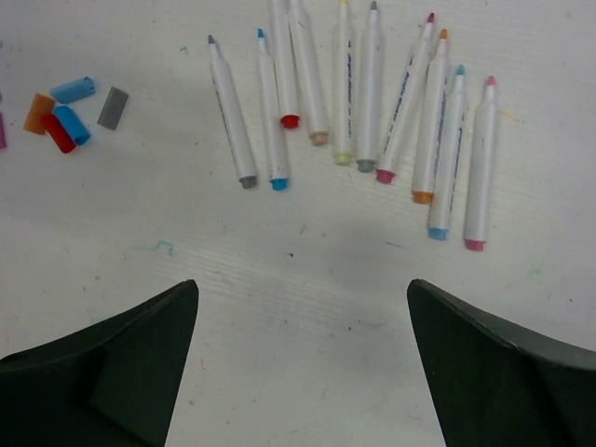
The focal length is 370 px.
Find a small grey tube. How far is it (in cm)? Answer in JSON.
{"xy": [116, 98], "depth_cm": 27.5}
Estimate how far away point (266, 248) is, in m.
0.265
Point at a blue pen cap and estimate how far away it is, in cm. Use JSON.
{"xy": [79, 88], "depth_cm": 27.5}
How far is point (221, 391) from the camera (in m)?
0.276
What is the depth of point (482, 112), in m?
0.233
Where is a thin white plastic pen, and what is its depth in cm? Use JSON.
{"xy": [233, 116], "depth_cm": 26.1}
